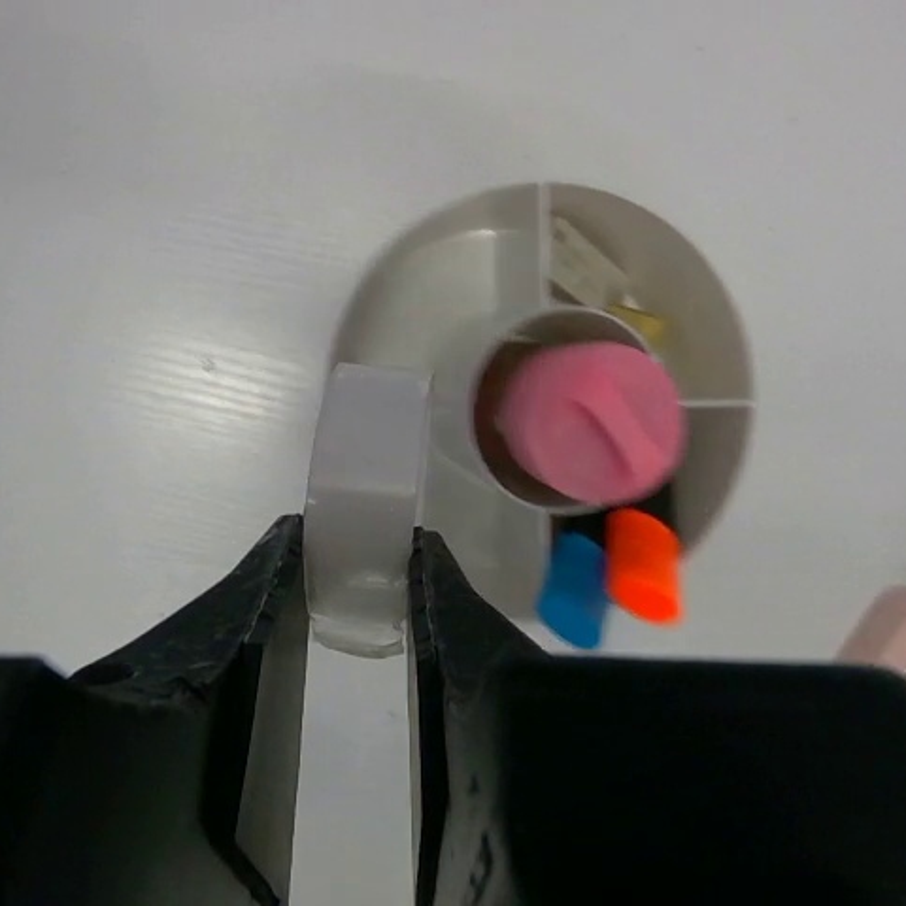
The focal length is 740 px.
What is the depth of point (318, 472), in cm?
13.4
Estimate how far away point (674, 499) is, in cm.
26.5
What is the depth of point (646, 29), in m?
0.33
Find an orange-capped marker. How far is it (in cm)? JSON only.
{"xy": [640, 542], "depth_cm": 24.4}
